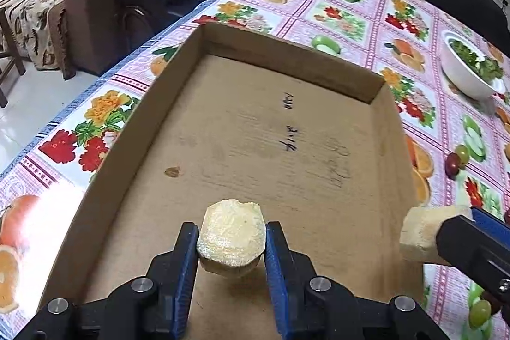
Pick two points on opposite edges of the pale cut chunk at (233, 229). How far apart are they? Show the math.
Actual size ≈ 3.3 cm
Edge pixels: (225, 276), (238, 201)
Size in the image = sqrt((238 - 225)^2 + (276 - 201)^2) = 76 px
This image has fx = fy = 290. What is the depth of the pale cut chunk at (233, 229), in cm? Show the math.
Depth = focal length * actual size / size in the image = 290 * 3.3 / 76 = 12.6 cm
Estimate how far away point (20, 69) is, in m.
1.365
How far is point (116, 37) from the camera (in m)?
1.307
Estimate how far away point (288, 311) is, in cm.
7.1
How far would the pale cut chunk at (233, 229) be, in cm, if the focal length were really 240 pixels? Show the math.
Depth = focal length * actual size / size in the image = 240 * 3.3 / 76 = 10.4 cm
